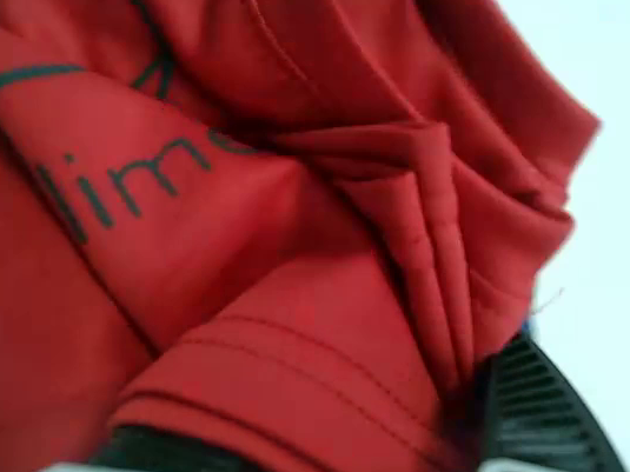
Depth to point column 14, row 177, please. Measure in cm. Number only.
13.5
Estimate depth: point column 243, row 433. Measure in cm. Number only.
8.7
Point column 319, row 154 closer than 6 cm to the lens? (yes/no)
No
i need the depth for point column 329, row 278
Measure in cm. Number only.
11.3
